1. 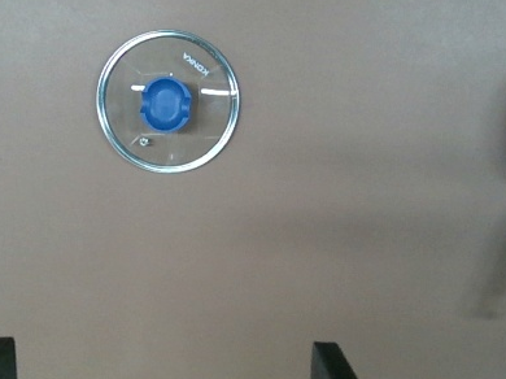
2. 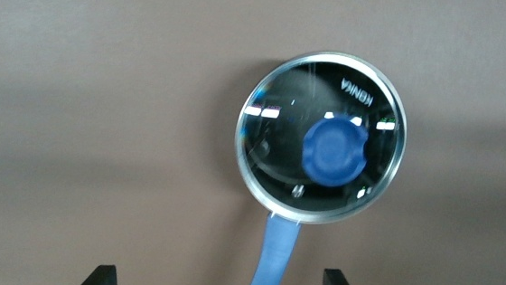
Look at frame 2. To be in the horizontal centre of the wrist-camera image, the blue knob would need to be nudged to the left.
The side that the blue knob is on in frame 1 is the left.
